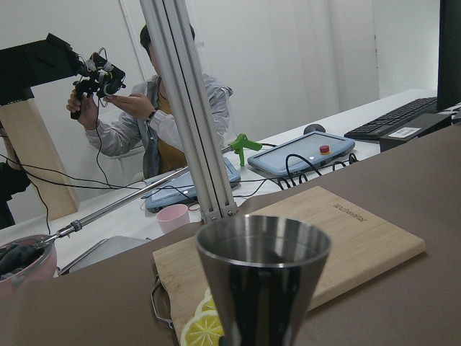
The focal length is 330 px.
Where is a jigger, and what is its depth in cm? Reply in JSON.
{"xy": [238, 251], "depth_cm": 13.6}
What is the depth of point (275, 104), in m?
2.760
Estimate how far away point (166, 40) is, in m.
0.518
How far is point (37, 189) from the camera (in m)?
1.058
